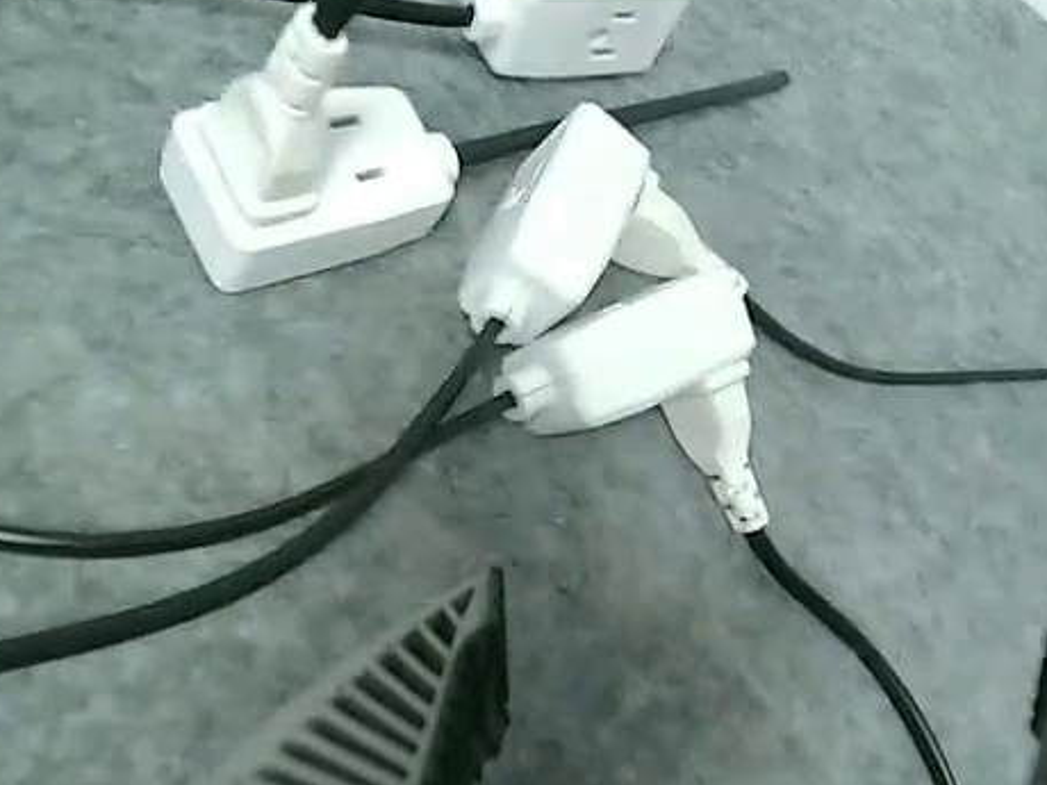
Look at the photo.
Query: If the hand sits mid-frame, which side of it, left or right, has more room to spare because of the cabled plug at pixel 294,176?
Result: Right
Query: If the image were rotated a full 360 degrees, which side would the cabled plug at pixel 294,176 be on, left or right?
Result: Left
